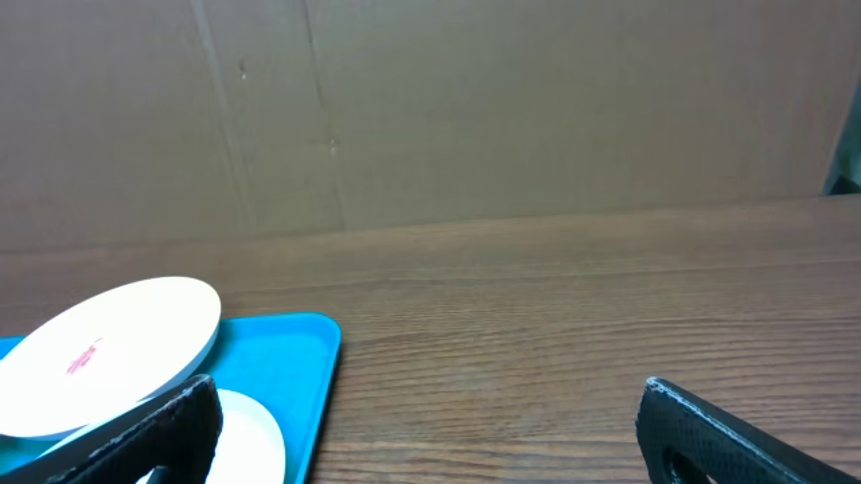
The lateral move that lines the hand up with the blue tray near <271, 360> is 14.1 centimeters to the left.
In the pointing direction, the distance still to close between the jaws and the white plate near <127, 343> is 26.0 centimeters.
The fingertips would come level with the blue tray after a forward move of 23.8 centimeters.
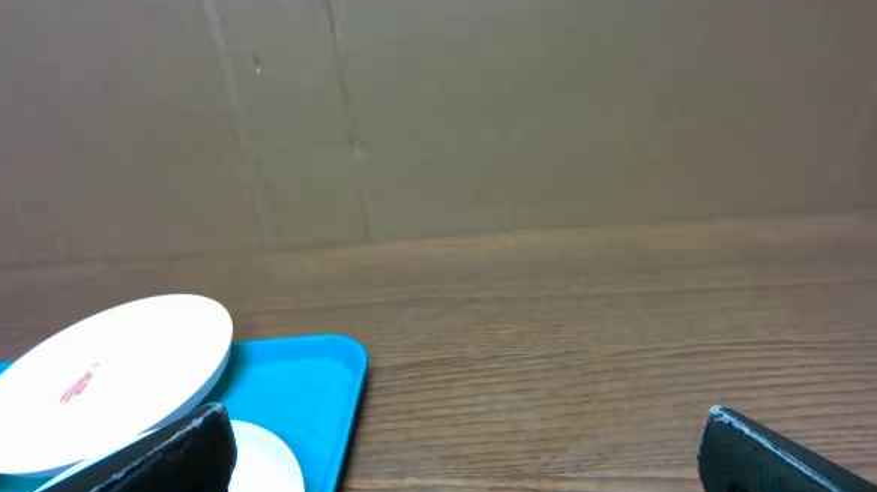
The lateral move that lines the hand up with the white plate near <123, 372> is 28.9 centimeters to the left.
In the pointing direction, the distance still to close between the jaws and the white plate near <123, 372> is 25.5 centimeters.
The fingertips would come level with the blue tray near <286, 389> after a forward move of 23.6 centimeters.
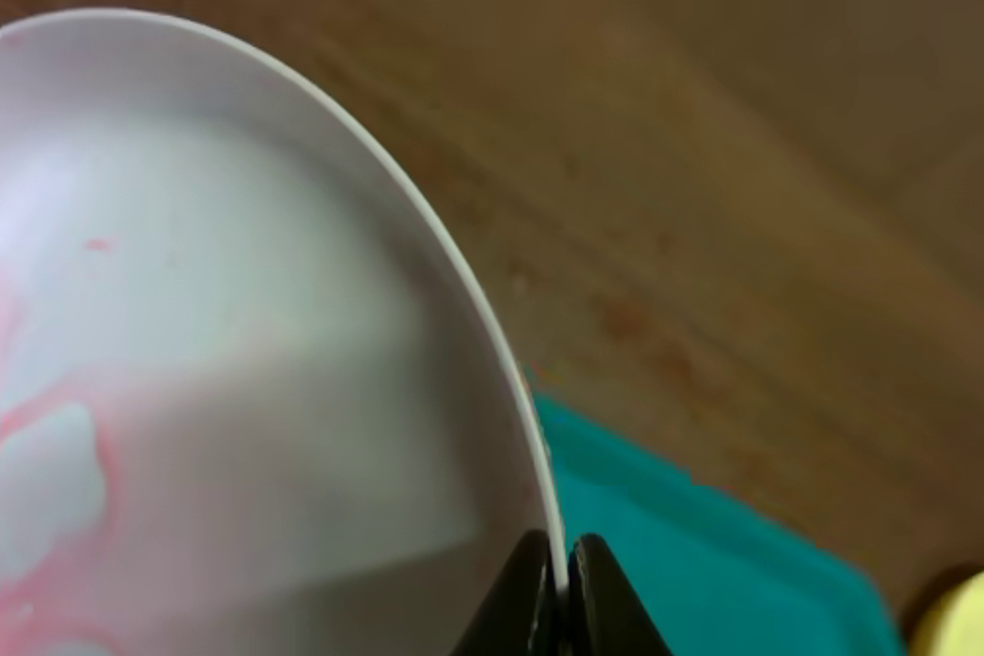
The lateral move that lines the hand up with the white plate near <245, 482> is 5.9 centimeters to the left.
In the pointing direction, the distance still to close between the jaws and the blue tray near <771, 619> is 11.2 centimeters.
The fingertips would come level with the white plate after a forward move of 2.4 centimeters.
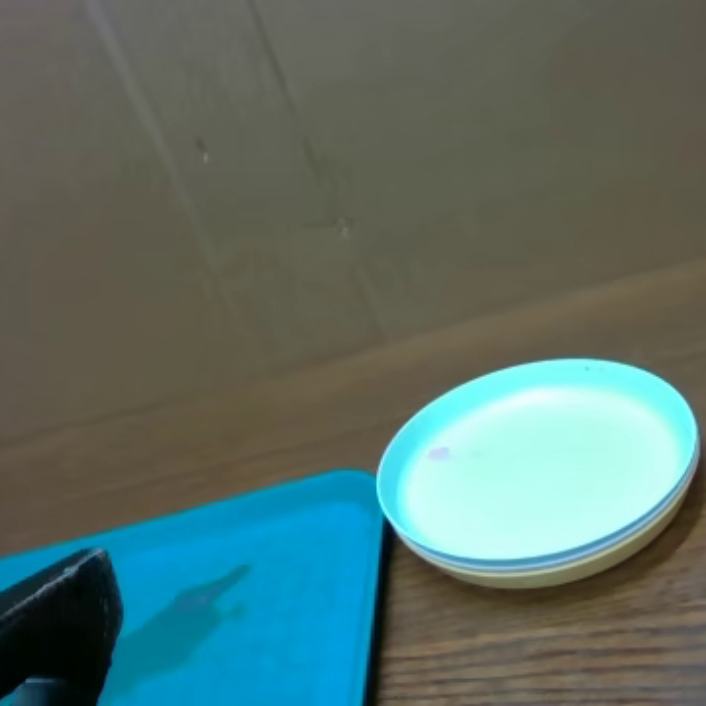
The lateral move that lines the hand up with the blue tray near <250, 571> is 10.9 centimeters to the left.
In the pointing direction, the distance still to close between the jaws and the blue tray is 23.4 centimeters.
